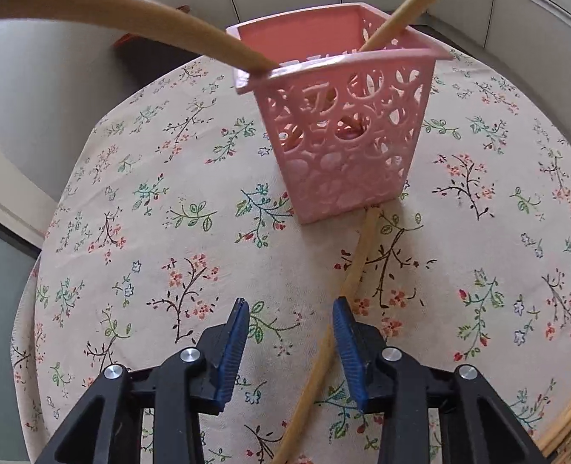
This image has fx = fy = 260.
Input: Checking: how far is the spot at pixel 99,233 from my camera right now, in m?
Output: About 0.195 m.
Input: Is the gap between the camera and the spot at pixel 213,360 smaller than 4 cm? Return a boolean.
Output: False
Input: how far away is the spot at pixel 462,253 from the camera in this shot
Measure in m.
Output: About 0.128 m from the camera.
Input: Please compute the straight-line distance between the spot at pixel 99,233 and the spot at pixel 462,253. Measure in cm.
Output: Just about 28.0 cm.
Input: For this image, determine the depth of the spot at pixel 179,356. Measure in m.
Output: The depth is 0.075 m.
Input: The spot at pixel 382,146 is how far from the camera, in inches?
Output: That's 4.3 in.
